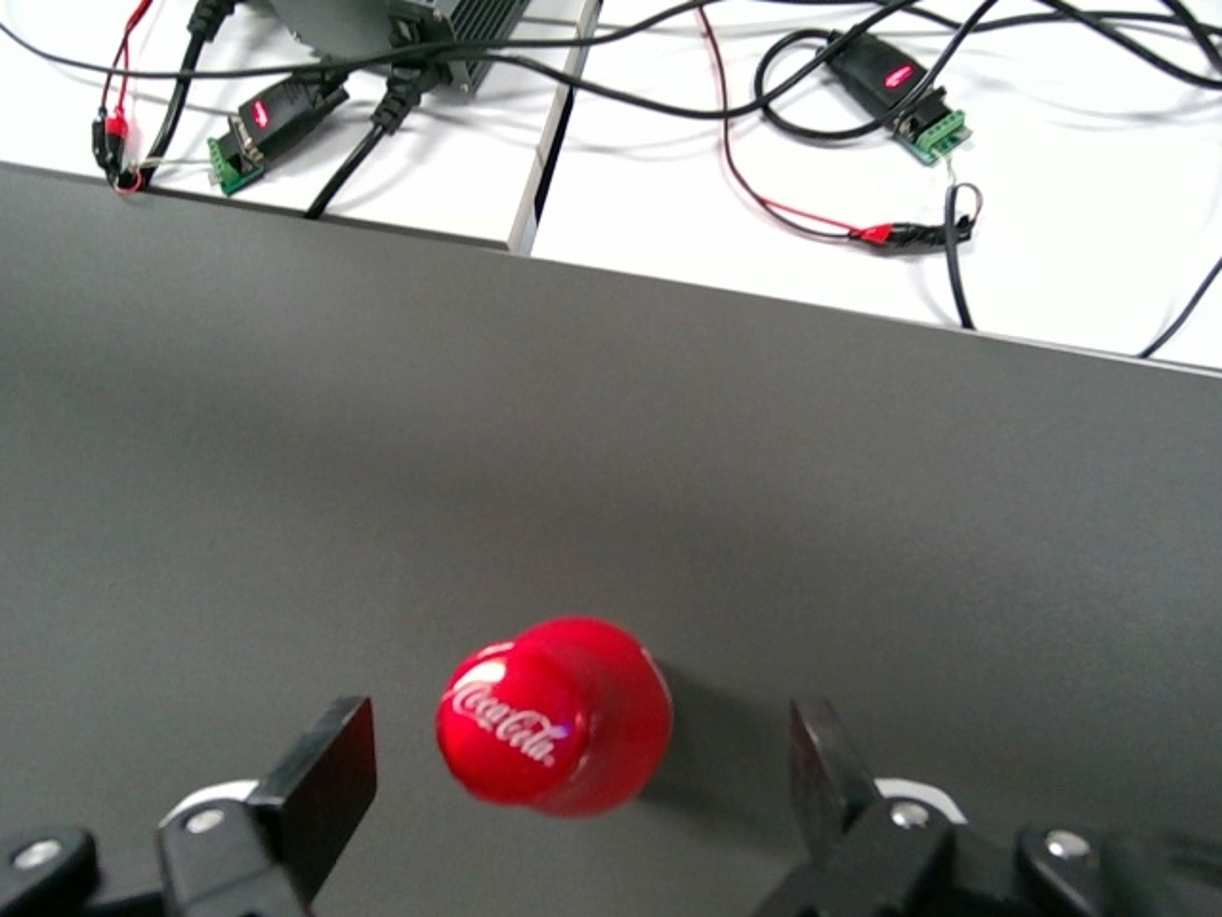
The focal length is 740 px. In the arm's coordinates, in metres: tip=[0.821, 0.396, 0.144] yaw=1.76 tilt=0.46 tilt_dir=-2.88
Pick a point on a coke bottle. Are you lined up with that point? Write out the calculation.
Coke bottle: pixel (556, 717)
Spot straight below the gripper: (573, 712)
Error right in the image: about 0.000 m
Error up in the image: about -0.001 m
Image right, in the arm's axes = (cos(yaw), sin(yaw)) = (cos(1.76), sin(1.76)) = (-0.188, 0.982)
Image up, in the arm's axes = (-sin(yaw), cos(yaw)) = (-0.982, -0.188)
Move = error right * image right + error up * image up = 0.000 * (-0.188, 0.982) + (-0.001) * (-0.982, -0.188) = (0.001, 0.000) m
New position = tip + move = (0.821, 0.396) + (0.001, 0.000) = (0.822, 0.396) m
Distance to move = sqrt(0.001^2 + 0.000^2) = 0.001 m
Lined up (within 0.02 m)? 0.001 < 0.02, so yes
